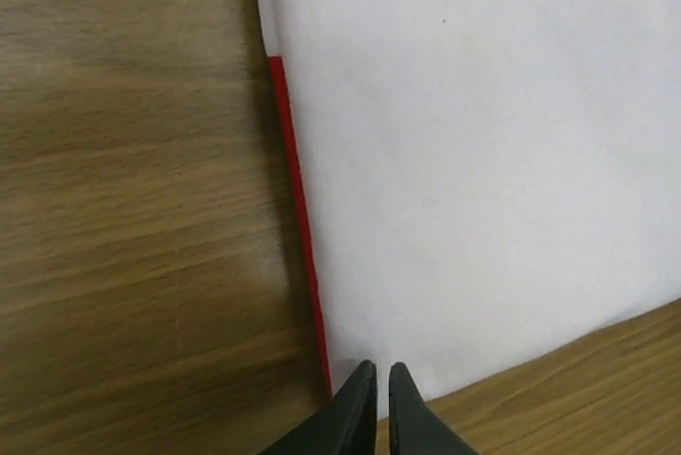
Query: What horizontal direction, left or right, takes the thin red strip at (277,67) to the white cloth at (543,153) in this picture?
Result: right
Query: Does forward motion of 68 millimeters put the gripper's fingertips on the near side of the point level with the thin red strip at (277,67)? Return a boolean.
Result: false
